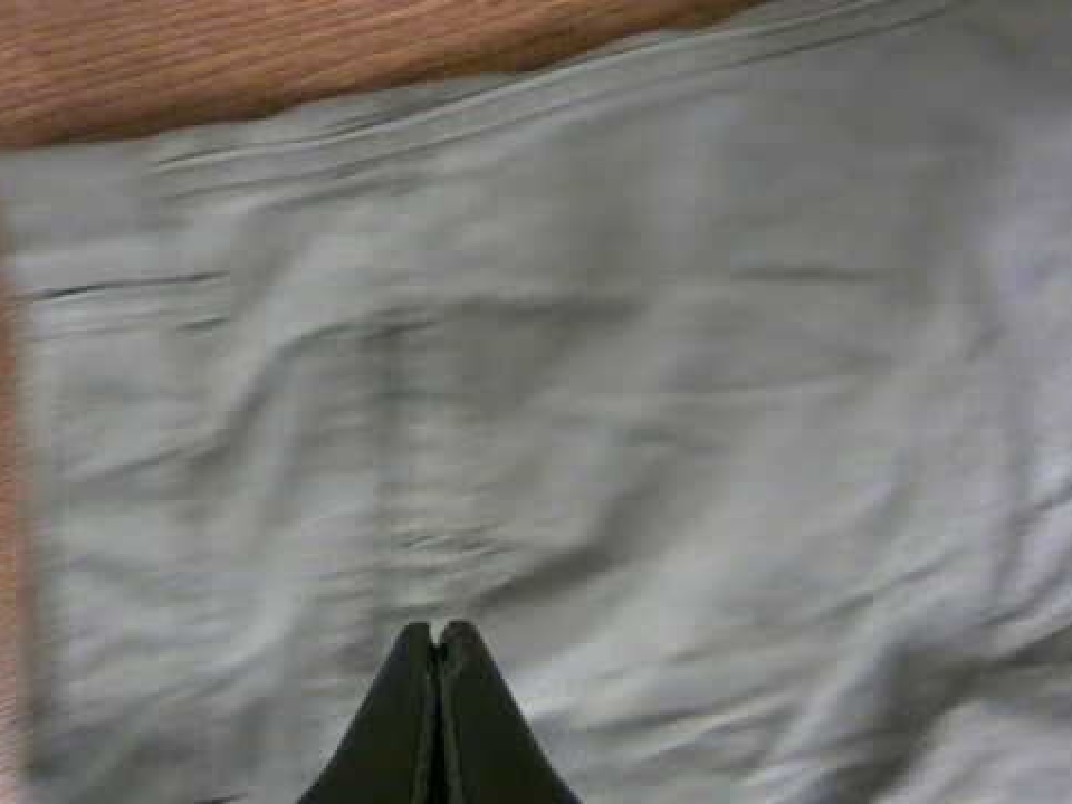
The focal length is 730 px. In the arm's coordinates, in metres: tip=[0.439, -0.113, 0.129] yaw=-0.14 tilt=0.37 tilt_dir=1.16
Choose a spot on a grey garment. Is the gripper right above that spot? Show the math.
Grey garment: pixel (626, 353)
Spot straight below the gripper: (398, 463)
Error right in the image ≈ 0.075 m
Error up in the image ≈ 0.036 m
Image right, in the arm's axes = (cos(yaw), sin(yaw)) = (cos(-0.14), sin(-0.14)) = (0.990, -0.140)
Image up, in the arm's axes = (-sin(yaw), cos(yaw)) = (0.140, 0.990)
Move = error right × image right + error up × image up = 0.075 × (0.990, -0.140) + 0.036 × (0.140, 0.990) = (0.079, 0.025) m
Target = tip + move = (0.439, -0.113) + (0.079, 0.025) = (0.518, -0.088) m
Distance to move = √(0.079² + 0.025²) = 0.083 m
Lined up (within 0.02 m)? 0.083 ≥ 0.02, so no
